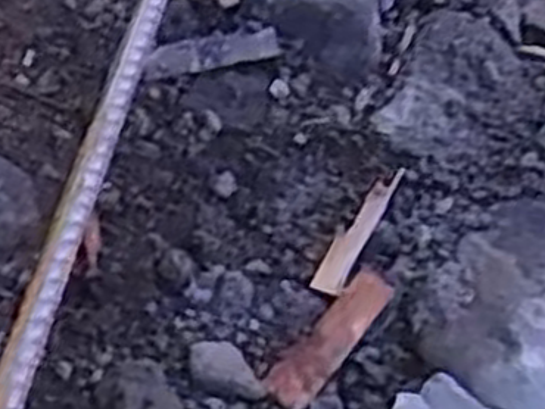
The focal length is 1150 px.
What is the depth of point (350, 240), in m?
0.41
